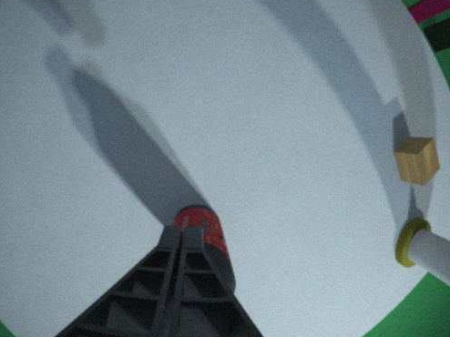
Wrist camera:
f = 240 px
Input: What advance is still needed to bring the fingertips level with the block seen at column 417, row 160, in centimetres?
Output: It's 11.7 centimetres.
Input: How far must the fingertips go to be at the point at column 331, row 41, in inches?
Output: My estimate: 12.2 inches.
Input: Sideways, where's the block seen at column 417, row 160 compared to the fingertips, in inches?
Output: 11.9 inches to the right or so.
